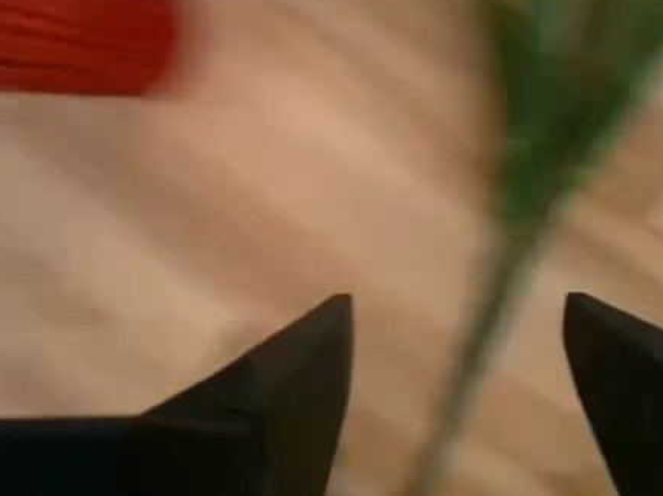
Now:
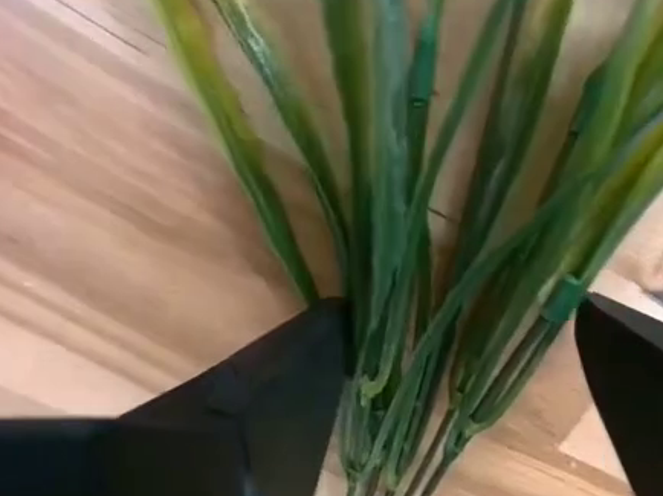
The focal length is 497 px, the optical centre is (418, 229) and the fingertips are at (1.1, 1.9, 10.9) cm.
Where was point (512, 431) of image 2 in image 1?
[614, 198]
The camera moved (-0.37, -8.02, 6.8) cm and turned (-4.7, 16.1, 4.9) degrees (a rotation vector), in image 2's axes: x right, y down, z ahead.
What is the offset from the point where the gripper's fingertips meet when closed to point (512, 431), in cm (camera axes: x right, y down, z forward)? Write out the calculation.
Match in image 1: (614, 198)
Lens distortion: small
Corrected for the turn = (614, 198) rotated by (4.7, -16.1, -4.9) degrees = (462, 150)
Parallax in y = 150 - 431 = -281 px
Pixels from centre = 150 - 229 = -79 px
Depth = (focal length × move down - pixels from centre × move ahead) / parallax = (497 × (-8.02) - (-79) × 6.8) / (-281) = (-3985.94 - (-537.2)) / (-281) = -3448.74 / (-281) = 12.3 cm
Right of the camera = (x - centre x) × depth / focal length = (512 - 418) × 12.3 / 497 = 2.3 cm
Down from the camera = (y - centre y) × depth / focal length = (431 - 229) × 12.3 / 497 = 5.0 cm
From the fingertips = (right, down, depth) - fingertips = (2.3, 5.0, 12.3) - (1.1, 1.9, 10.9) = (1.2, 3.1, 1.4) cm
Would the fingertips close on that exact spot? no
